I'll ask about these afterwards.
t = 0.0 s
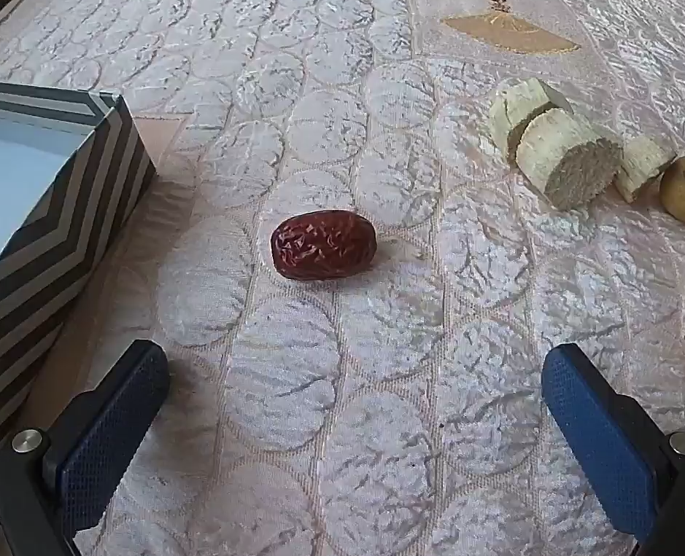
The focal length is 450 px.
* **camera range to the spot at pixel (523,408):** 108 mm.
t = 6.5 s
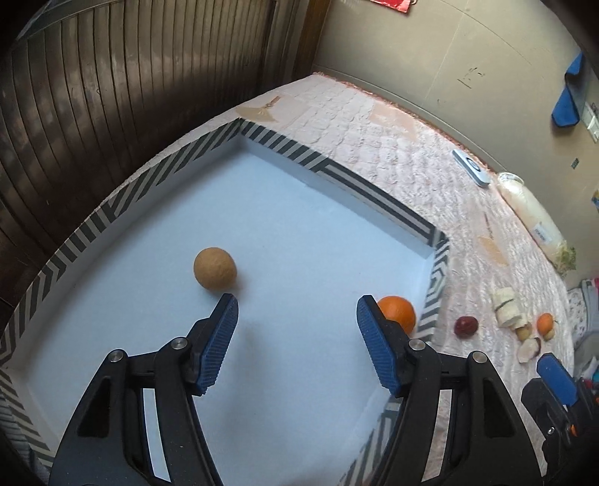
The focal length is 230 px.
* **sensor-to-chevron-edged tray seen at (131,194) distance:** 136 mm.
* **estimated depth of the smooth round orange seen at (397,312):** 129 mm.
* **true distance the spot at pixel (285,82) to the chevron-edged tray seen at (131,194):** 642 mm.
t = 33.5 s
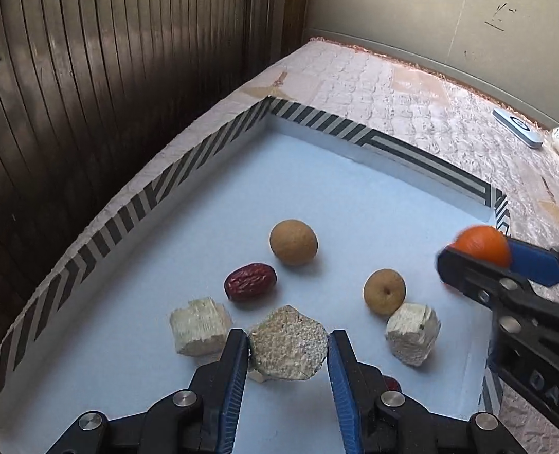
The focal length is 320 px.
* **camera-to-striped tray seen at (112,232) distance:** 163 mm.
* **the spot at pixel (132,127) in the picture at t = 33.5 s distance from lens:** 370 mm.
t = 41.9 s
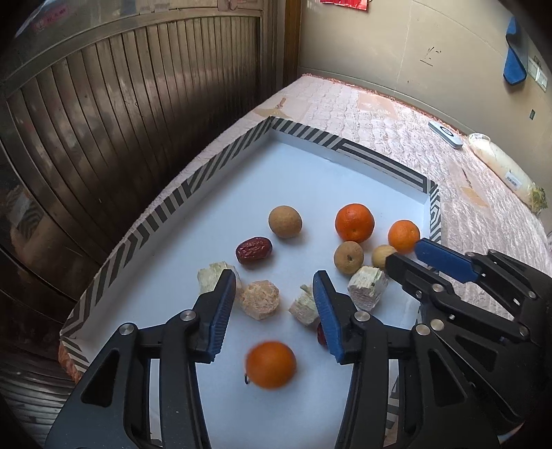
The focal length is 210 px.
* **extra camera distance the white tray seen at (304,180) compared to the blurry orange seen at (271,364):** 122 mm.
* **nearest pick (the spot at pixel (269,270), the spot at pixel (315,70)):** The spot at pixel (269,270).
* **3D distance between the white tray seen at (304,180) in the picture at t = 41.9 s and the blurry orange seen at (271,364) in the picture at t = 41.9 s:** 182 mm.
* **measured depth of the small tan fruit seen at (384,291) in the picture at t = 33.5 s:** 160 mm.
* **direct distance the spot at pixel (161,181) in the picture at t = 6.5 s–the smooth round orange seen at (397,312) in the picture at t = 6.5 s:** 197 mm.
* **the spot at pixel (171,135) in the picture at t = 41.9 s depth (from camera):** 331 mm.
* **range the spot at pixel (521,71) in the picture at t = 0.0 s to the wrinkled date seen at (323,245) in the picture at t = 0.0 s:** 137 mm.
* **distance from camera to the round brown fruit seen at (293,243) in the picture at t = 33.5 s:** 175 mm.
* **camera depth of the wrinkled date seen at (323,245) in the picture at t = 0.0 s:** 119 mm.
